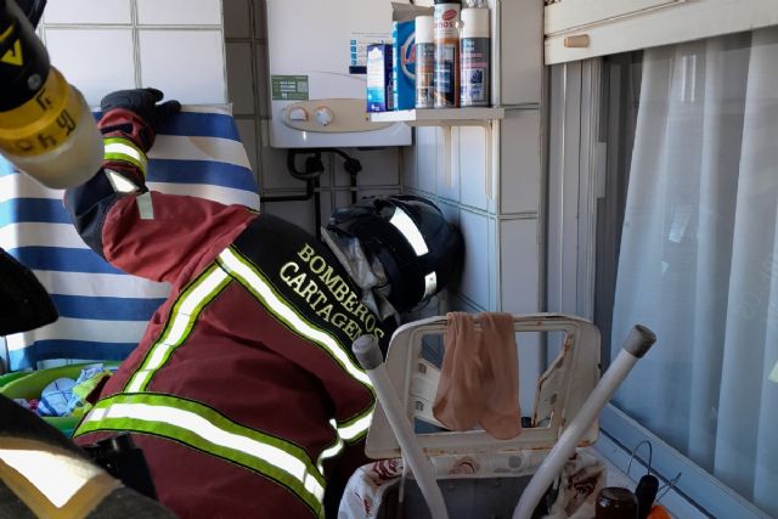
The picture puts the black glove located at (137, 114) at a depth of nine feet.
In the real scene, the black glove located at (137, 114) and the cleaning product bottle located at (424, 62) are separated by two feet, point to point.
